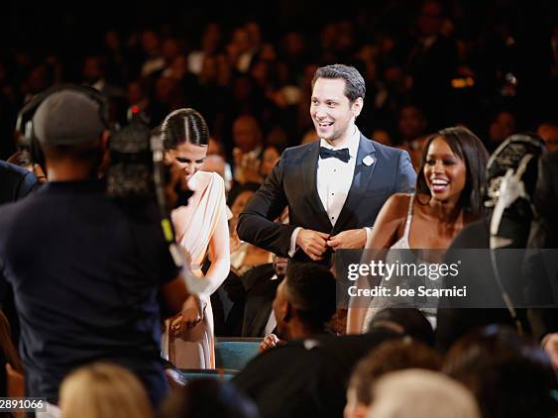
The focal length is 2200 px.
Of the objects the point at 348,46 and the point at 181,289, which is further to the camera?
the point at 348,46

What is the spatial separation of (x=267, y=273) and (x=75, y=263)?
6.49 m

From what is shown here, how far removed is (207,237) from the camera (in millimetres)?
10375

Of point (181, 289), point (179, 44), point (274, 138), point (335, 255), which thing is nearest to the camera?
point (181, 289)

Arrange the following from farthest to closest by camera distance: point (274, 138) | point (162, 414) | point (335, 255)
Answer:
point (274, 138), point (335, 255), point (162, 414)

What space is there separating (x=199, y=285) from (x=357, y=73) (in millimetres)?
4189

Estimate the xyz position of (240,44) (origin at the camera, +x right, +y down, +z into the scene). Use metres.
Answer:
(-0.39, -1.65, 21.97)

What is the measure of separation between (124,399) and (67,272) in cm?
102

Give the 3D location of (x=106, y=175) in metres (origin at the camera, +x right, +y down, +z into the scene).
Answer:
(-0.58, -0.11, 7.38)

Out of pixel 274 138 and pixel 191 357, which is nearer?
pixel 191 357

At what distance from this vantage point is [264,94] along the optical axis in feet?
65.6

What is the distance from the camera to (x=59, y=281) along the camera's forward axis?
6466 mm

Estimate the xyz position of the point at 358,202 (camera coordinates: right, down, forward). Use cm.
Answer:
(37, -3, 1032)

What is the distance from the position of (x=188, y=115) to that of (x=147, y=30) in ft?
47.1

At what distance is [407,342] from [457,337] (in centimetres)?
114

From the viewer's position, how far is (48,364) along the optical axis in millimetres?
6532

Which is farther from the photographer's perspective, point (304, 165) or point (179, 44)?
point (179, 44)

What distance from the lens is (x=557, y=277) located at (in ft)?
24.1

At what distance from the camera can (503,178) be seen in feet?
24.2

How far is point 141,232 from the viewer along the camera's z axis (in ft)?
21.2

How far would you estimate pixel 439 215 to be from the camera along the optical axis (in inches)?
344

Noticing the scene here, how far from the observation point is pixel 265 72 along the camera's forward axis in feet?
68.7

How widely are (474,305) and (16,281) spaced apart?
5.92 feet
